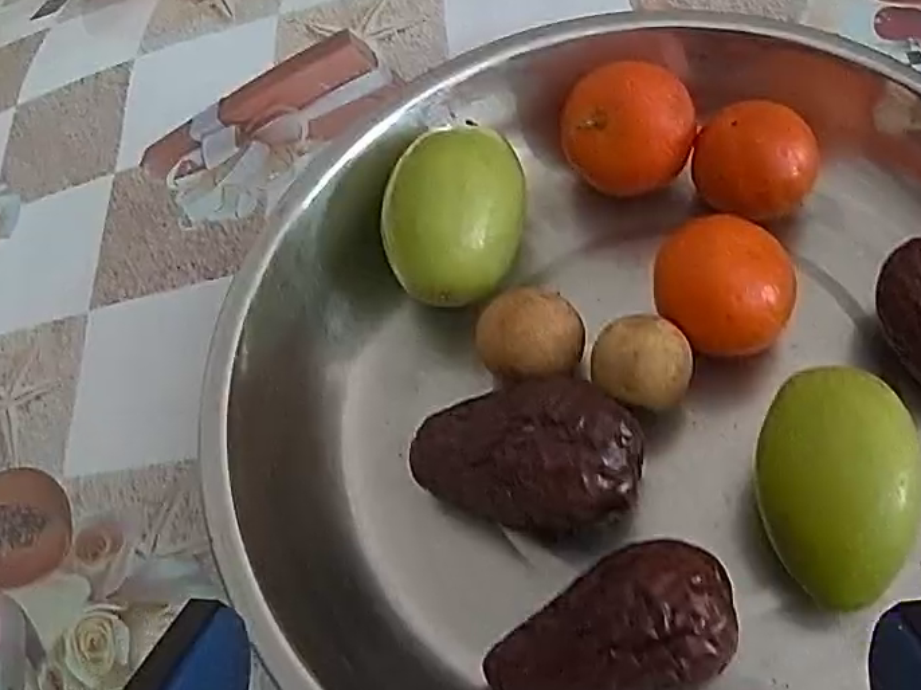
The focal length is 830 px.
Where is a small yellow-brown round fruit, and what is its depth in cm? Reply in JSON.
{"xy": [642, 360], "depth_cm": 18.9}
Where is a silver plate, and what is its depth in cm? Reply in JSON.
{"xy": [373, 596], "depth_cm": 18.8}
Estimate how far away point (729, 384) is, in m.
0.211
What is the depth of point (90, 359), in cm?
23.5
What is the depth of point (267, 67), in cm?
28.0
